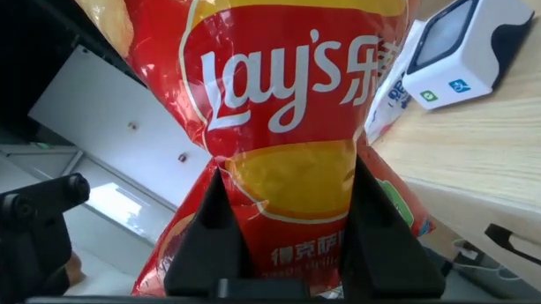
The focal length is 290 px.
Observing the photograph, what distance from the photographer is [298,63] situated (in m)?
0.06

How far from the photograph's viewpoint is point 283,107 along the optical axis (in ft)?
0.22

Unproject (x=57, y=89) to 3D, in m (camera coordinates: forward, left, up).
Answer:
(3.160, 2.353, 0.695)

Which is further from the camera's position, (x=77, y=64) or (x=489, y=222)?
(x=77, y=64)

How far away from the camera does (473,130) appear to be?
1.031 ft

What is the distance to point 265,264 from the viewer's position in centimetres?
8.1

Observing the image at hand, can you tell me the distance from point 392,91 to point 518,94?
0.20m

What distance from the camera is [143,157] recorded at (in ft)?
10.69

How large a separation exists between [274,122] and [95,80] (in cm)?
376.0

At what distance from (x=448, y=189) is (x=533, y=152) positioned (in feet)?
0.26

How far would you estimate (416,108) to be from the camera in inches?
17.63

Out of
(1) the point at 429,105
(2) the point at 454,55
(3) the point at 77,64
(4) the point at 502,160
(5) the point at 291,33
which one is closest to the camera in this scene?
(5) the point at 291,33

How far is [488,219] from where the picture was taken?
31.2 cm

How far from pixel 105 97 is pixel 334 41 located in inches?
145.65

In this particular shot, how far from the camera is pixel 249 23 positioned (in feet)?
0.20

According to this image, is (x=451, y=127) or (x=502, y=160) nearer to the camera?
(x=502, y=160)

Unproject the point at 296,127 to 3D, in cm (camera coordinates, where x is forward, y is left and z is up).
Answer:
(6.9, -0.6, 0.6)

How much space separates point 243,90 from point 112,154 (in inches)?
143.90

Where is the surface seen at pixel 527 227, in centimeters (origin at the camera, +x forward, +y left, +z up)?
(26.4, -23.4, -6.9)

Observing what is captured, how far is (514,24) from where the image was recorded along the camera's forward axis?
320mm

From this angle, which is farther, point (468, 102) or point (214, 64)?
point (468, 102)

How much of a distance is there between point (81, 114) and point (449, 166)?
12.156 ft

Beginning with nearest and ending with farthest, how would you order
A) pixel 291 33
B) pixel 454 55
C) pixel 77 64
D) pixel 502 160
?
pixel 291 33 < pixel 502 160 < pixel 454 55 < pixel 77 64
